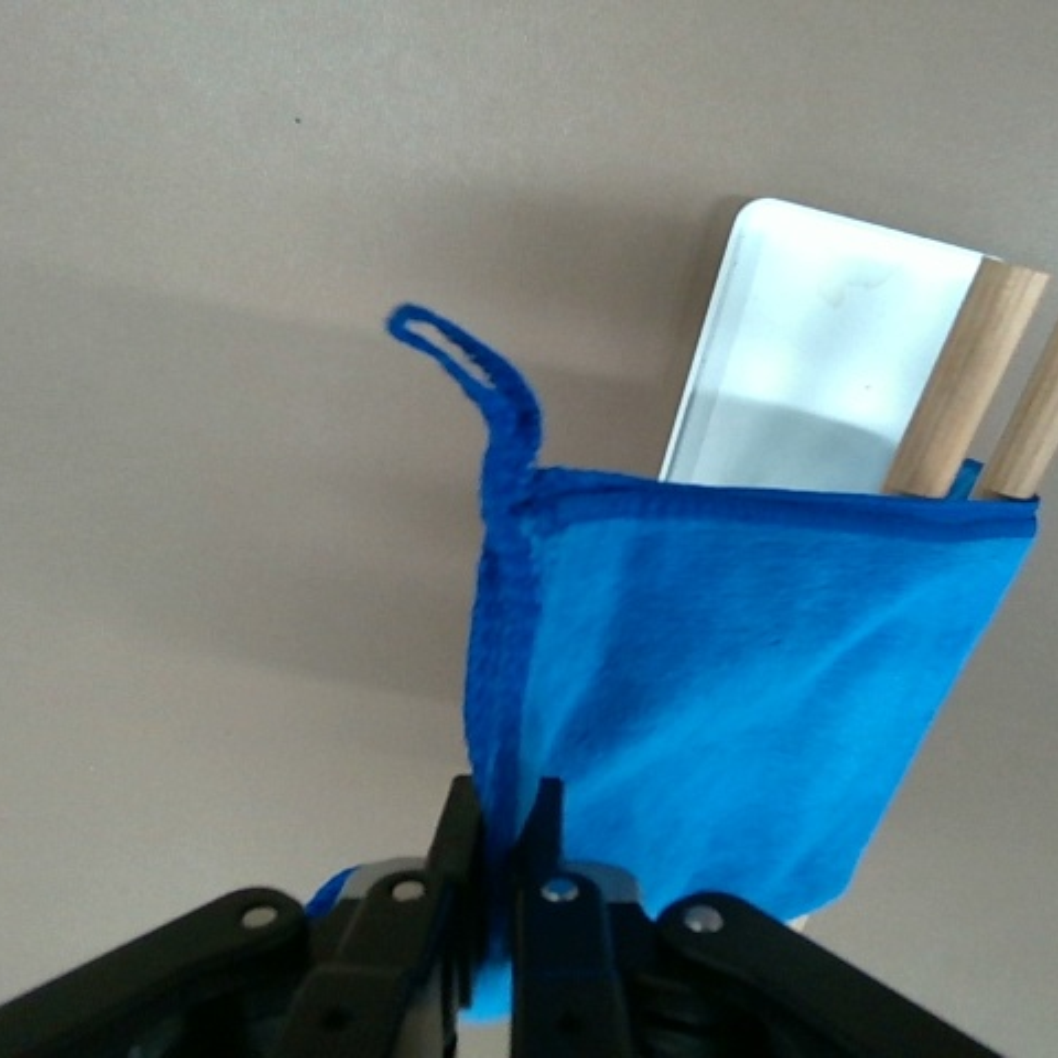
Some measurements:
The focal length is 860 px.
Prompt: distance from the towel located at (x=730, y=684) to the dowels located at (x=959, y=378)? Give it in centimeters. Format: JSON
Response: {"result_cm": 9.2}

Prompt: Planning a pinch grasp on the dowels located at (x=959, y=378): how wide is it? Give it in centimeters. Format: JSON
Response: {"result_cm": 1.5}

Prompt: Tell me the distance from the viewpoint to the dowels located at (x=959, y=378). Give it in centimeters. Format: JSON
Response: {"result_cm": 20.0}

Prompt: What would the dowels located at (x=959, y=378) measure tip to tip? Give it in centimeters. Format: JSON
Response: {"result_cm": 5.5}

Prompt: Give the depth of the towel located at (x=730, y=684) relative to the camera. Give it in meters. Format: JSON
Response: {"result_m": 0.217}

